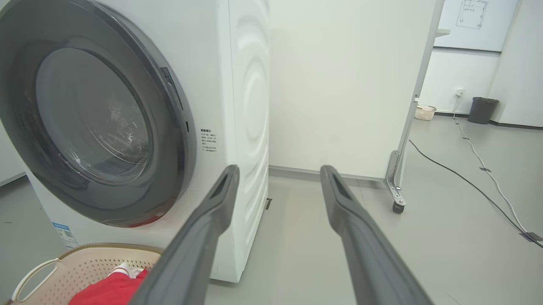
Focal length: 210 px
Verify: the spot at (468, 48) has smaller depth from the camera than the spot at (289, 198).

No.

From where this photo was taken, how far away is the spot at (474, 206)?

34.9 in.

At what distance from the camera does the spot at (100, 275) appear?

20.4 in.

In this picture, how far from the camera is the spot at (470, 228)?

29.7 in.

